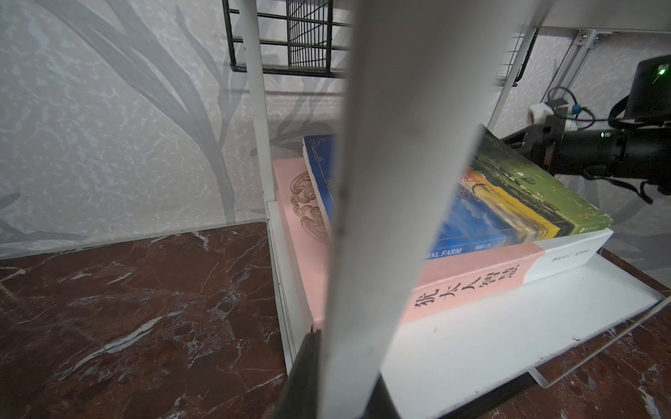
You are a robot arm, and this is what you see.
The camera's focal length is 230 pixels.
In the real scene, the point at (x=67, y=180) and the point at (x=173, y=238) are separated by 16.8 cm, point to point.
The camera's distance to the point at (x=289, y=244) comes out to 16.6 cm.
Along the camera's viewing axis, the point at (x=67, y=180) is 37.0 cm out.
Looking through the camera, the point at (x=57, y=388) is about 25.4 cm away.
The camera is separated from the point at (x=173, y=238) by 43.5 cm.
The camera is separated from the point at (x=72, y=203) by 38.9 cm.
The point at (x=170, y=120) sits 37.8 cm from the camera.
